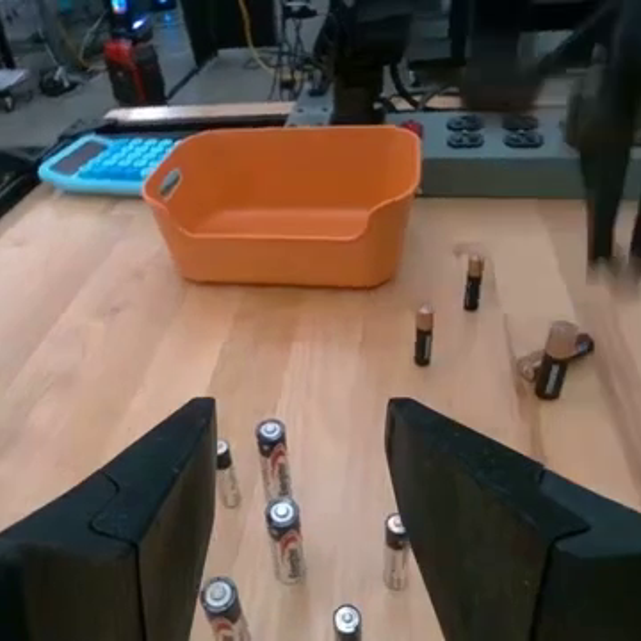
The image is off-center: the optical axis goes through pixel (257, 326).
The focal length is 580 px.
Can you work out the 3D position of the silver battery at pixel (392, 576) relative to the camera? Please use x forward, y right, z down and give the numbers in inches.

(10.1, 2.4, 4.4)

